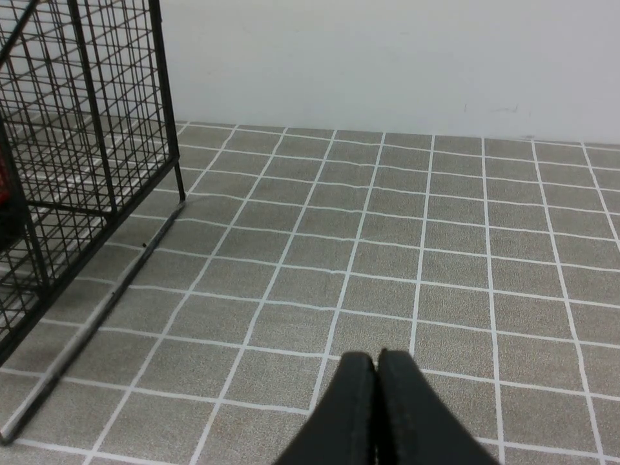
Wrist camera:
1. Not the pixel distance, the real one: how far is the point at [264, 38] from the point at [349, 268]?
roughly 25.8 centimeters
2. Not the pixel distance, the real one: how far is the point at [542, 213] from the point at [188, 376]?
roughly 29.6 centimeters
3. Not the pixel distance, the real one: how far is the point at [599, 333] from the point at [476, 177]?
roughly 19.5 centimeters
